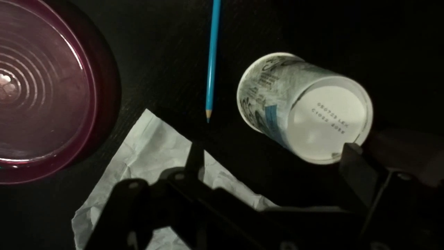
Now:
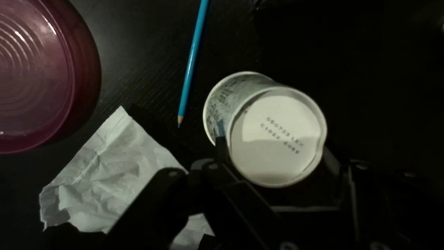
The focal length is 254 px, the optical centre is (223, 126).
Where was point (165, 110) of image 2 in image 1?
[191, 107]
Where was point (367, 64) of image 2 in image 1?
[391, 23]
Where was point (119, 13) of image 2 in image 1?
[131, 11]
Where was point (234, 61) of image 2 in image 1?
[256, 43]
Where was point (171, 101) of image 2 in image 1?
[197, 96]
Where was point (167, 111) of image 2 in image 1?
[193, 108]
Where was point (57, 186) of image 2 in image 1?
[89, 208]
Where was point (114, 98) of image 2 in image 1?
[137, 102]
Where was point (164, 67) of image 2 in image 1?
[185, 61]
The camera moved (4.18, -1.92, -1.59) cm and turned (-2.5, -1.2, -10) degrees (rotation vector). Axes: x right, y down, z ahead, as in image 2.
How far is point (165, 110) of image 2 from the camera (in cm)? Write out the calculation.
Same point in image 1: (191, 107)
Lens distortion: small
With the camera's turn undone = (191, 107) rotated by (2.5, 1.2, 10) degrees = (201, 91)
Parallax in x = 201 - 165 = 36 px
Pixels from centre = 201 - 223 = -22 px
Depth = (focal length * move right - pixels from centre * move ahead) / parallax = (254 * 4.18 - (-22) * (-1.59)) / 36 = (1061.72 - 34.98) / 36 = 1026.74 / 36 = 28.5 cm
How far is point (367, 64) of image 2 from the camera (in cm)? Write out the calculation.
Same point in image 1: (391, 23)
Lens distortion: small
With the camera's turn undone = (391, 23) rotated by (2.5, 1.2, 10) degrees = (419, 41)
Parallax in x = 419 - 367 = 52 px
Pixels from centre = 419 - 223 = 196 px
Depth = (focal length * move right - pixels from centre * move ahead) / parallax = (254 * 4.18 - 196 * (-1.59)) / 52 = (1061.72 - (-311.64)) / 52 = 1373.36 / 52 = 26.4 cm
